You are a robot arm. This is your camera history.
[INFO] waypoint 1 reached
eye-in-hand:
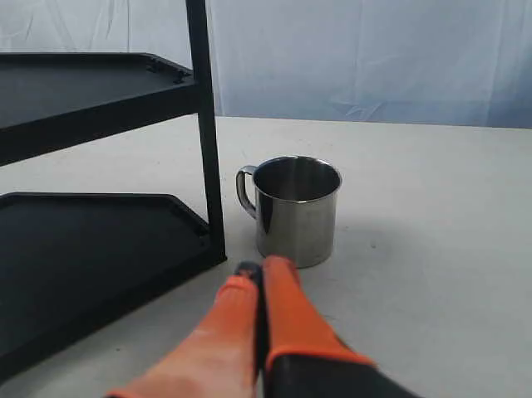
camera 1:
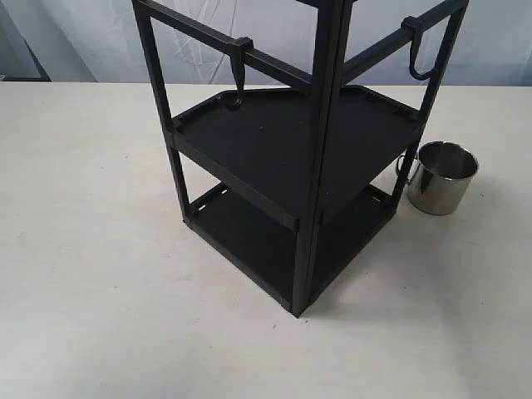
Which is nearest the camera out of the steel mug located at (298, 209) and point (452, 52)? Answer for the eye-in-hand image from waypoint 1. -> the steel mug located at (298, 209)
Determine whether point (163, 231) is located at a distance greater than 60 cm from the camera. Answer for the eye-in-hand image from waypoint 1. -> no
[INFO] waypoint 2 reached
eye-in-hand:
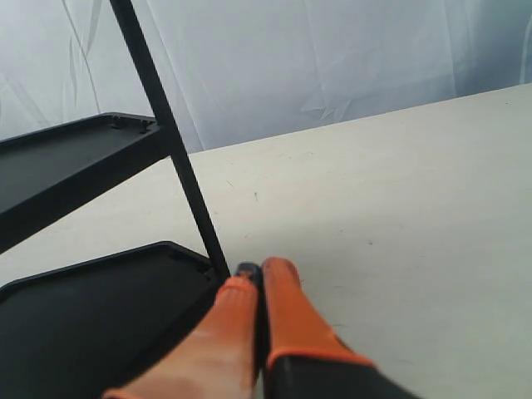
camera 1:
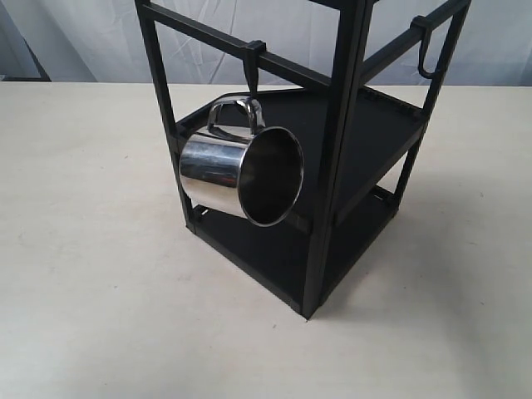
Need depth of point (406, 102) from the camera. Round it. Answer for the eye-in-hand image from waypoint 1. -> 70 cm
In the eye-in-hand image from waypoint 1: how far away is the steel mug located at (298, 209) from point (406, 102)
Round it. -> 43 cm
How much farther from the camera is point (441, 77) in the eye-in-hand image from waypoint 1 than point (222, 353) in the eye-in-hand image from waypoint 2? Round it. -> 59 cm
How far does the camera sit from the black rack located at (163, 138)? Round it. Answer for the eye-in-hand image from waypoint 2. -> 31 cm
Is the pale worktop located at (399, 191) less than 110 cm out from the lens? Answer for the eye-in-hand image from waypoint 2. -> yes
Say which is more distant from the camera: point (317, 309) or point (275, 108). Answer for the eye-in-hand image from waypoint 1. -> point (275, 108)
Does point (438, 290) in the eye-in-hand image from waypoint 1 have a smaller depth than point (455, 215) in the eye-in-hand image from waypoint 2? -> yes
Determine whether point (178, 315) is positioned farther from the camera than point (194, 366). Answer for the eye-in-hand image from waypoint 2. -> yes
